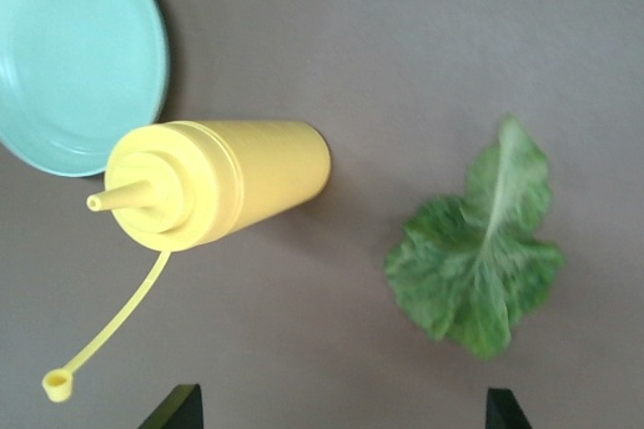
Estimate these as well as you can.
Give me the depth of the mint plate at pixel [66, 46]. [centimetres]
Answer:
roughly 40.8 centimeters
I need the actual distance from the mint plate at pixel [66, 46] to the lettuce at pixel [484, 251], not the on-screen one. [centimetres]
Answer:
roughly 38.8 centimeters
depth of the lettuce at pixel [484, 251]
[centimetres]
Answer:
roughly 34.2 centimeters
In the real world, how wide is the lettuce at pixel [484, 251] (centimetres)?
Answer:
roughly 14.2 centimeters
